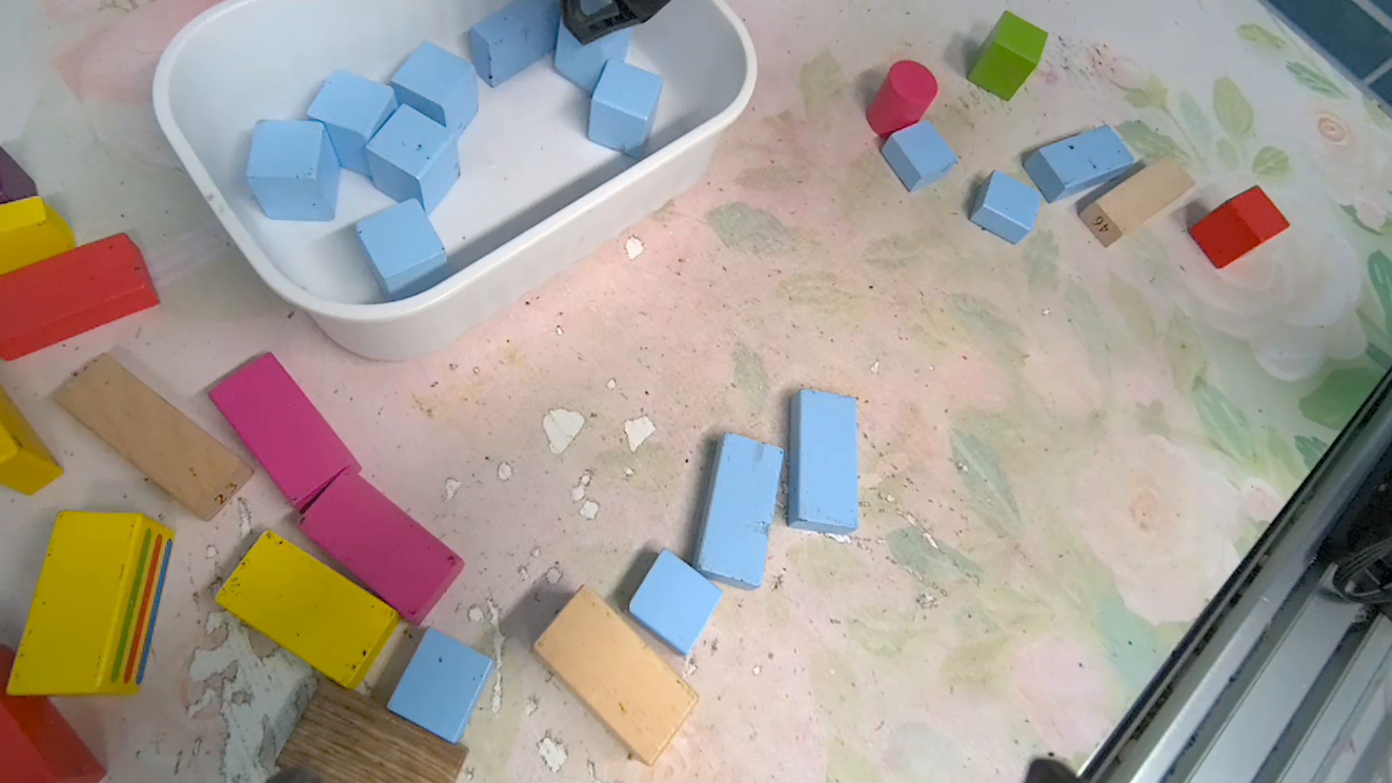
What's farther from the viewpoint: the ribbed brown block at (370,754) or the red cylinder at (902,99)?
=> The red cylinder
Farther one, the blue building blocks at (414,155) or the tan block at (614,673)?
=> The blue building blocks
Who is nearer to the camera, the blue trio at (1004,206) or the yellow block at (306,608)?
=> The yellow block
wondering how long the tan block at (614,673) is
=> 6cm
